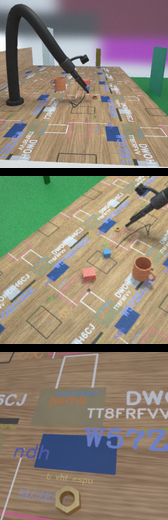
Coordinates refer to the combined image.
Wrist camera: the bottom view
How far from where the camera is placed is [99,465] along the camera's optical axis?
0.808 ft

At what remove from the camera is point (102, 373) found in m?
0.33

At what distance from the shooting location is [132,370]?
0.33 m

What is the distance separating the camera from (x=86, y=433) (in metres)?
0.27

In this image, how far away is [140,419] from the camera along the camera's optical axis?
27.4 centimetres

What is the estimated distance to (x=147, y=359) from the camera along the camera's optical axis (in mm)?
334

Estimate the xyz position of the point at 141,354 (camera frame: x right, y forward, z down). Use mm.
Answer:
(92, 342, -132)

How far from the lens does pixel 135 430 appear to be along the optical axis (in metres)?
0.27

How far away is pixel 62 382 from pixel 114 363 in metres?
0.09

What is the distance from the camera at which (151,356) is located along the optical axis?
33.7 centimetres

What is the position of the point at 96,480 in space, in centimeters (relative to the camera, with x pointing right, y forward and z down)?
(1.3, 23.6, 5.2)
